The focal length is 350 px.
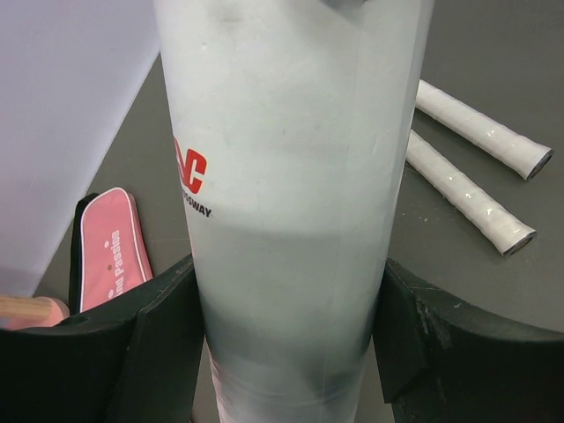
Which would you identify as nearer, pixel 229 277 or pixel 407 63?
pixel 407 63

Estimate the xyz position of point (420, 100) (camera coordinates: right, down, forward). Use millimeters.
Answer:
(142, -119, 362)

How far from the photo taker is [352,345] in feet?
0.348

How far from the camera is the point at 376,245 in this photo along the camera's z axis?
0.300 feet

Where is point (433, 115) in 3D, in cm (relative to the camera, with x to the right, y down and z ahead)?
(15.2, -10.1, 35.5)

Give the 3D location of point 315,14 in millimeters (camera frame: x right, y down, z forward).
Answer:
(5, -33, 57)

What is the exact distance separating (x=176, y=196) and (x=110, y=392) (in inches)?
18.33

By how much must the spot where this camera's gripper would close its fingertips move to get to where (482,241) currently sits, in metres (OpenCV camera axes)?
(0.175, 0.007, 0.158)

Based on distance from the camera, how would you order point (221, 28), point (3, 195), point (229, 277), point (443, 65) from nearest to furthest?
point (221, 28) → point (229, 277) → point (443, 65) → point (3, 195)

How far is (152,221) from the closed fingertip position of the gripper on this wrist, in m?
0.415

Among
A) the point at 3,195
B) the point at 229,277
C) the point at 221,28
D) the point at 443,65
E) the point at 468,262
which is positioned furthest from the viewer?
the point at 3,195

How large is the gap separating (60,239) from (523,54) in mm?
738

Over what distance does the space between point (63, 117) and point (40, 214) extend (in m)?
0.175

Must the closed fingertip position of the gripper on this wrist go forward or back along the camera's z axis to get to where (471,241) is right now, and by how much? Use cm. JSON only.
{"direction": "forward", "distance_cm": 16.2}

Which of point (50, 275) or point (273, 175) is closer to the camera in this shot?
point (273, 175)

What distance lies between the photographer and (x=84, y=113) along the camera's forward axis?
2.035 feet

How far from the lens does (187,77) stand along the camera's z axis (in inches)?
2.71

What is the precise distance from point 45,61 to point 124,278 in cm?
38.8

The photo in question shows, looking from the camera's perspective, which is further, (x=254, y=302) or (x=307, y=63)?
(x=254, y=302)

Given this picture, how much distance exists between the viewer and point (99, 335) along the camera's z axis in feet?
0.199

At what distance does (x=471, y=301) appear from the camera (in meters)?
0.297

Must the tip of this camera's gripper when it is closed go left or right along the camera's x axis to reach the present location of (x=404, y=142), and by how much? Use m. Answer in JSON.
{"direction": "right", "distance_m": 0.027}

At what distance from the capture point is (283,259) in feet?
0.270

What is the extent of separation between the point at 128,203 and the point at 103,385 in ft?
1.668

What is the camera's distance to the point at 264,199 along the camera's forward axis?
75 millimetres

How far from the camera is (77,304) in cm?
50.1

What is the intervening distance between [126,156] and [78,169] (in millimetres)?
112
